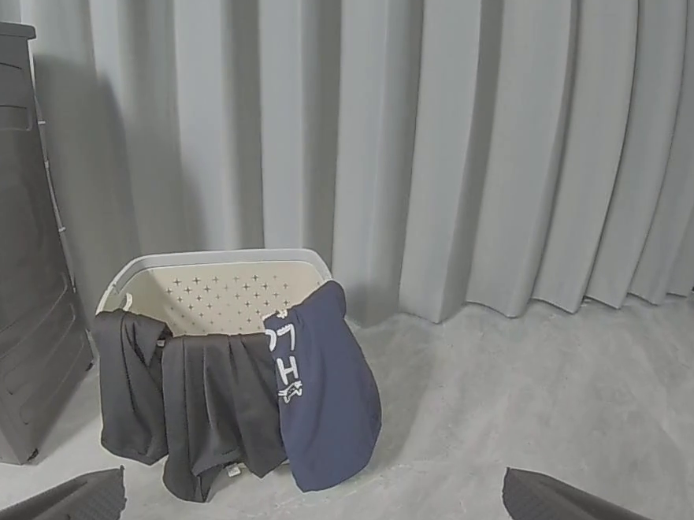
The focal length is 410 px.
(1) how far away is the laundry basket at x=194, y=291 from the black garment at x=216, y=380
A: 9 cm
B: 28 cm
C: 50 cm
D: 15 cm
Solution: B
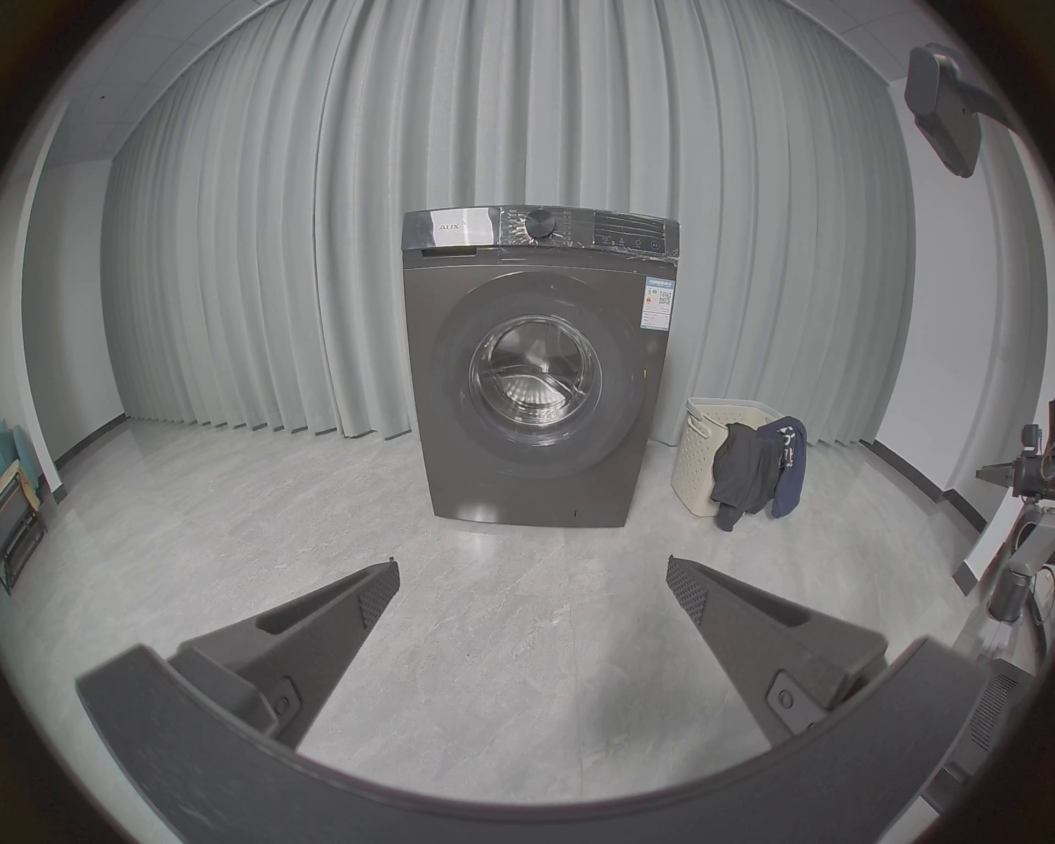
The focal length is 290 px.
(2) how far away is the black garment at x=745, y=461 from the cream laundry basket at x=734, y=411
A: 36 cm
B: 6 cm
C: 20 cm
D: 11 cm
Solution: A
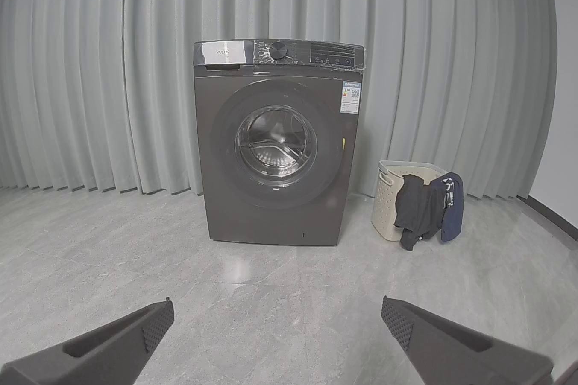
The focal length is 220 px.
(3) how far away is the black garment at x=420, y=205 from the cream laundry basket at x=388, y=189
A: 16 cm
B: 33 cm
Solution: A
